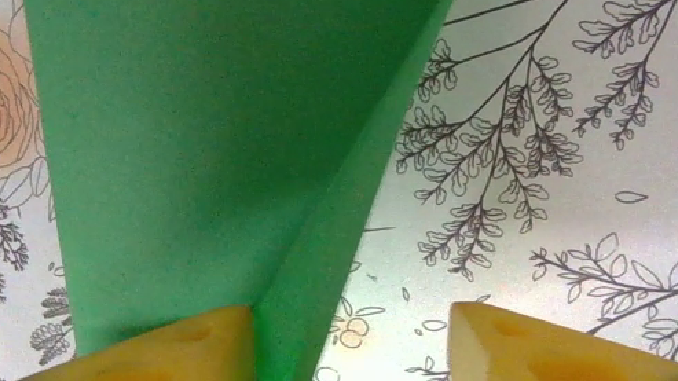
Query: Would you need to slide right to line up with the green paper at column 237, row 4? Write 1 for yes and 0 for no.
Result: 0
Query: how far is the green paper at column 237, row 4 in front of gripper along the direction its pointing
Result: 1.0 inches.
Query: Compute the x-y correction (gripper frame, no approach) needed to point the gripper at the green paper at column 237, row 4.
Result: 0.8 inches left, 2.0 inches up.
